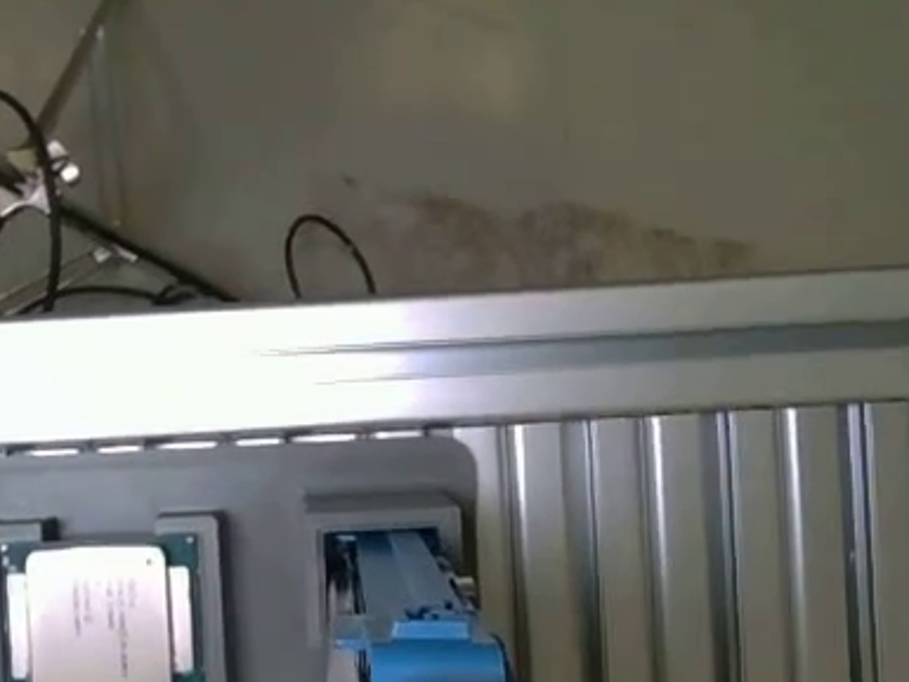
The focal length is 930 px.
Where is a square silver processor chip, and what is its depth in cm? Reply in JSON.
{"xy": [95, 598], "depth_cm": 24.4}
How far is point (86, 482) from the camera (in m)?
0.26
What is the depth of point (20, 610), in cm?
24.7
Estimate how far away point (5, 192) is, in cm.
71.1
